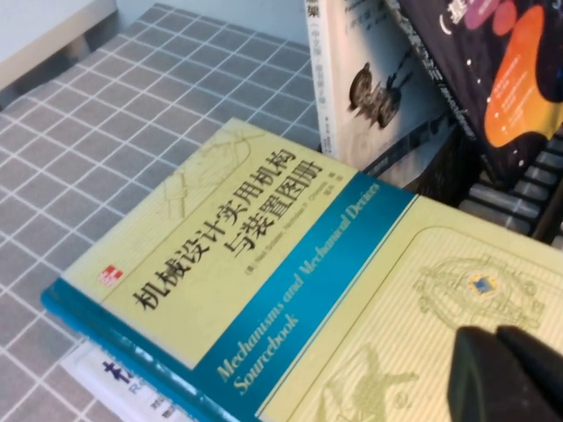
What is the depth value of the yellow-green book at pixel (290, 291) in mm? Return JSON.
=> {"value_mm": 302}
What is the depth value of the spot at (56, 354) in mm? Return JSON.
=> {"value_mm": 396}
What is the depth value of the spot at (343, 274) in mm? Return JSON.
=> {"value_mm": 306}
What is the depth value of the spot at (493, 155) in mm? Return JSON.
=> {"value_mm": 401}
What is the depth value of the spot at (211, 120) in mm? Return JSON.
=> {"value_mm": 543}
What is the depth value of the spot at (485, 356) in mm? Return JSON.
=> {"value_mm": 98}
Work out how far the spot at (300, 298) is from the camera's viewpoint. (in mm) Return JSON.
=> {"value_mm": 299}
